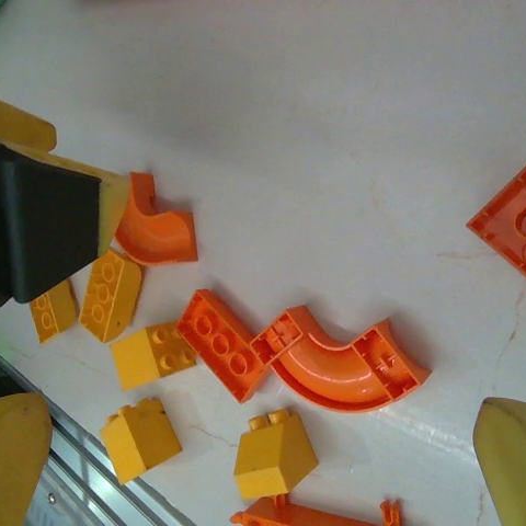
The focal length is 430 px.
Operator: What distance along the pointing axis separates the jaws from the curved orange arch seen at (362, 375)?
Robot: 87 mm
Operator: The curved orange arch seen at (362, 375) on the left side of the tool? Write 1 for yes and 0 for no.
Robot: 0
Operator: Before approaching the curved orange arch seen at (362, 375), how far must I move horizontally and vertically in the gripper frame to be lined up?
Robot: right by 47 mm and down by 65 mm
